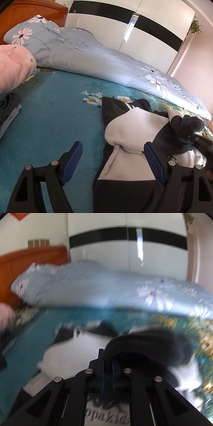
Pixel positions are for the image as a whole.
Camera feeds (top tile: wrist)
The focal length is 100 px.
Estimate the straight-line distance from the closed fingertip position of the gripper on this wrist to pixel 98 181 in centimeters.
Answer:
9.0

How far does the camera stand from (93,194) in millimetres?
124

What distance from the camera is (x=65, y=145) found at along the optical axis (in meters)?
0.20

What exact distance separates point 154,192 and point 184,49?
400.4 centimetres

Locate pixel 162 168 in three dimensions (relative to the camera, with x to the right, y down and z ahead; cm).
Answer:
(4.5, 4.9, 6.0)

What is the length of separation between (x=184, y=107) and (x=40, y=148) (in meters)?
0.84

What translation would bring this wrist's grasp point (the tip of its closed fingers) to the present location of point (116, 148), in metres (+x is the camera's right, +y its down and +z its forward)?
(0.014, 0.045, 0.079)

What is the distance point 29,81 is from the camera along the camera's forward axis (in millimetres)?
337

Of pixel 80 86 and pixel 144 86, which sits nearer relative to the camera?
pixel 80 86

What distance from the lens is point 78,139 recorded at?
226mm

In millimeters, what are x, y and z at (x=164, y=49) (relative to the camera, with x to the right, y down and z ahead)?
(1030, -1072, 1414)

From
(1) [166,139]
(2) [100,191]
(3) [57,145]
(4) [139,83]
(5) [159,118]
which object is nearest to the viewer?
(2) [100,191]

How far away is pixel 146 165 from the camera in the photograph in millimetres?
195

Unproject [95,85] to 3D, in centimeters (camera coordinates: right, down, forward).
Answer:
(-5.0, -9.5, 44.6)

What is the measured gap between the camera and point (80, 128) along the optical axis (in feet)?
0.83

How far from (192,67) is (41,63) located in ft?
11.16

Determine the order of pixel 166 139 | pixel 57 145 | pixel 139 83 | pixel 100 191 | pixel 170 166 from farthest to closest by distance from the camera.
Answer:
1. pixel 139 83
2. pixel 166 139
3. pixel 57 145
4. pixel 100 191
5. pixel 170 166

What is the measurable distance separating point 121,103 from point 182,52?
12.387 ft

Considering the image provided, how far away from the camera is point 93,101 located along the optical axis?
356 mm

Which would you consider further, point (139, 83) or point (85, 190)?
point (139, 83)

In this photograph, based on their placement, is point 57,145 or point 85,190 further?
point 57,145

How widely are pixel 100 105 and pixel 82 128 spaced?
0.12 meters

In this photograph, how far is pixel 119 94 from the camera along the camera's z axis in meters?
0.44

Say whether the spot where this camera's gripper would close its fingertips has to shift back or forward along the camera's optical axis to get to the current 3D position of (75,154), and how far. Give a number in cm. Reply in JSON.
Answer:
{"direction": "back", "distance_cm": 4.1}

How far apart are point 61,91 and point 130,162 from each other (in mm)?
326

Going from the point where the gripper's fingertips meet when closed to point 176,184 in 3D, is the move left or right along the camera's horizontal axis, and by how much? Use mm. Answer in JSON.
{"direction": "right", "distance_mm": 39}

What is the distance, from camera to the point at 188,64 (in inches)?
84.75
